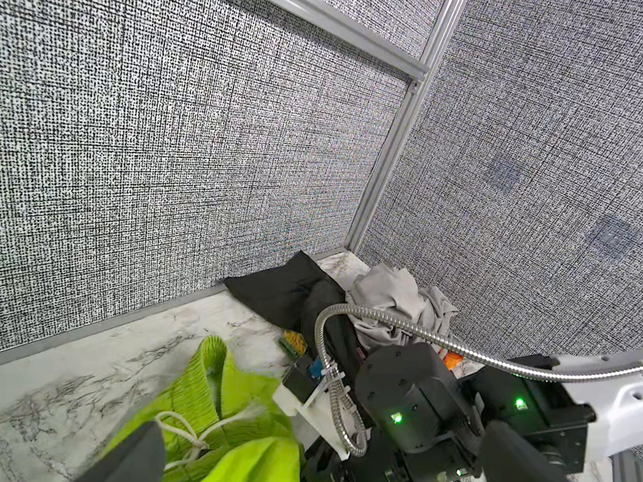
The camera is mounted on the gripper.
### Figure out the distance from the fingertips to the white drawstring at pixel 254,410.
37.6 cm

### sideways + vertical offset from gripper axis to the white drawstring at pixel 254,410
left: 8.2 cm and down: 28.0 cm

